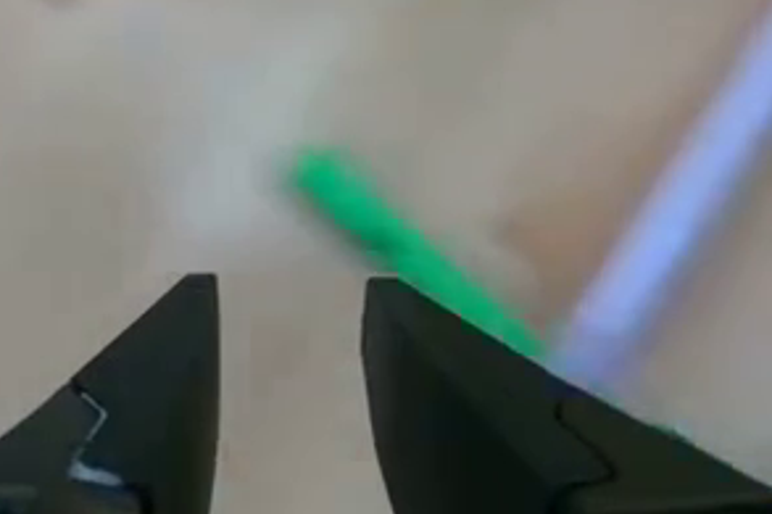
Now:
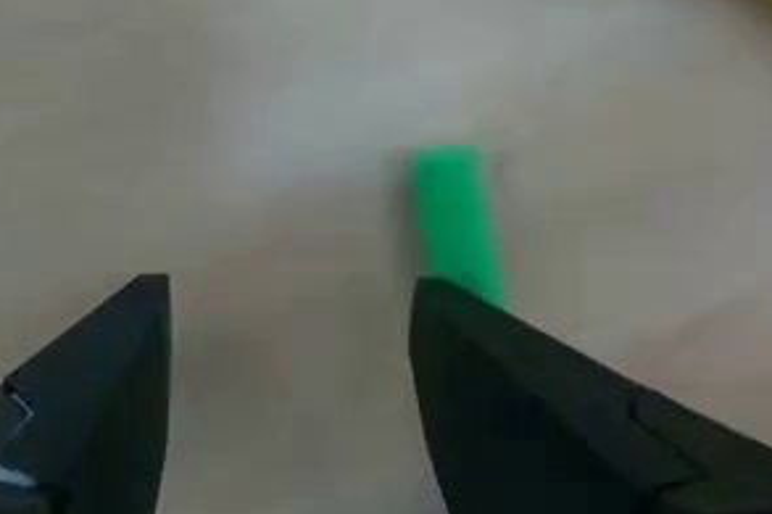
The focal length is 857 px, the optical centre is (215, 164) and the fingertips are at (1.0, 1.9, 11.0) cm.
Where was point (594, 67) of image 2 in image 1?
[372, 37]
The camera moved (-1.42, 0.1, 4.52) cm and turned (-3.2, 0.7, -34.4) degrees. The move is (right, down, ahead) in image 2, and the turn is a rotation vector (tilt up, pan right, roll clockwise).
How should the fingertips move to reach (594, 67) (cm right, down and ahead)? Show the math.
Same point in image 1: (372, 37)
Lens distortion: small
With the camera's turn undone = (372, 37) rotated by (3.2, -0.7, 34.4) degrees = (421, 100)
Shift in x = 421 - 594 = -173 px
Pixels from centre = 421 - 215 = 206 px
Depth = (focal length × move right - pixels from centre × move ahead) / shift = (857 × (-1.42) - 206 × 4.52) / (-173) = (-1216.94 - 931.12) / (-173) = -2148.06 / (-173) = 12.4 cm
Right of the camera = (x - centre x) × depth / focal length = (594 - 215) × 12.4 / 857 = 5.5 cm
Down from the camera = (y - centre y) × depth / focal length = (67 - 164) × 12.4 / 857 = -1.4 cm
From the fingertips = (right, down, depth) - fingertips = (5.5, -1.4, 12.4) - (1.0, 1.9, 11.0) = (4.5, -3.3, 1.4) cm
Between the fingers? no
